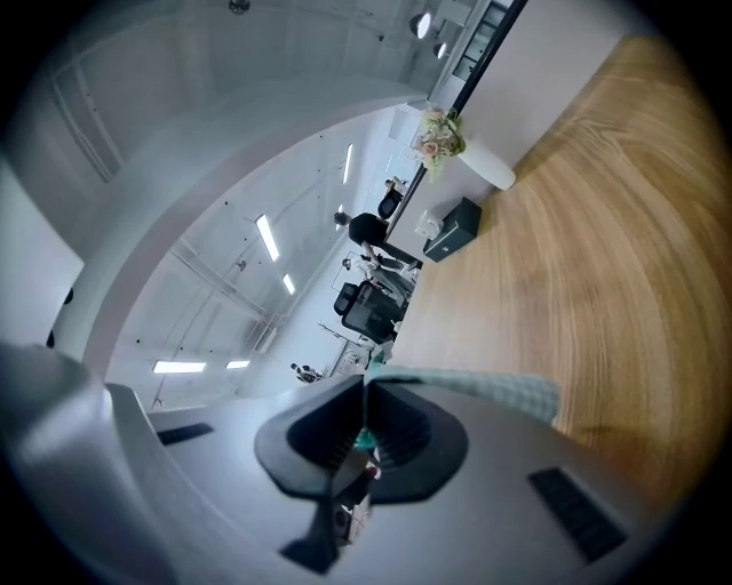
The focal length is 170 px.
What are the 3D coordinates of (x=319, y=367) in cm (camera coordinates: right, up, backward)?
(-139.1, -238.3, -489.1)

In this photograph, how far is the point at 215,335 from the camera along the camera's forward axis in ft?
10.361

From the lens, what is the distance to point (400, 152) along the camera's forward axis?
3.754 m

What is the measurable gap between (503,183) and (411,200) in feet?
1.157

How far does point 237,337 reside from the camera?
4023 millimetres

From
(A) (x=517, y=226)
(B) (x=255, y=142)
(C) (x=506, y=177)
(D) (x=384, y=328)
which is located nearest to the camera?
(A) (x=517, y=226)

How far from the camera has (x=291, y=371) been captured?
15.750 feet

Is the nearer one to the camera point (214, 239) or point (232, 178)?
point (232, 178)

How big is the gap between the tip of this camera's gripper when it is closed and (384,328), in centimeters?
152.2

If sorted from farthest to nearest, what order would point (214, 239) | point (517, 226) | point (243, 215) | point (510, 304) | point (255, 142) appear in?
point (243, 215), point (214, 239), point (255, 142), point (517, 226), point (510, 304)

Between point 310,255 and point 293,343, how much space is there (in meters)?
2.917

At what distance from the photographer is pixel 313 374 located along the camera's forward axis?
14.249 ft

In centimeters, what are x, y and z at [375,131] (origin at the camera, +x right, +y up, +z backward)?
(27.6, 424.4, -370.0)

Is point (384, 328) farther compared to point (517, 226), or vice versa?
point (384, 328)

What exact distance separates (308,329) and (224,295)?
2.788 m

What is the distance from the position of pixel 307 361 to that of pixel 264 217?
13.913 feet

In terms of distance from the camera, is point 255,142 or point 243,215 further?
point 243,215

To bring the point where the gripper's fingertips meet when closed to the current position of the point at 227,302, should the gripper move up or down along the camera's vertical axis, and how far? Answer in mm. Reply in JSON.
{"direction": "down", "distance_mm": 233}

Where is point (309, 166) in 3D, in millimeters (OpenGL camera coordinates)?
(-1296, 2846, -3399)

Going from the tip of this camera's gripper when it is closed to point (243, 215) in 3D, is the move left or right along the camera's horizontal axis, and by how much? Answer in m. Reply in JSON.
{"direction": "left", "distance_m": 2.275}

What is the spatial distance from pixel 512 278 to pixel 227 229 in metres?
3.702

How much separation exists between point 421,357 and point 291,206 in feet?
13.916

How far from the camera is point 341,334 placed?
5128mm

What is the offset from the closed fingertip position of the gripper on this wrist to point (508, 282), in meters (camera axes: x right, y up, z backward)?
(0.278, 0.065, -0.166)

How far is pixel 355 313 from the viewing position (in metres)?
1.666

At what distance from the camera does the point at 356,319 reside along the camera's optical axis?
1661mm

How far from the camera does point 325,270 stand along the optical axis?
576.2 centimetres
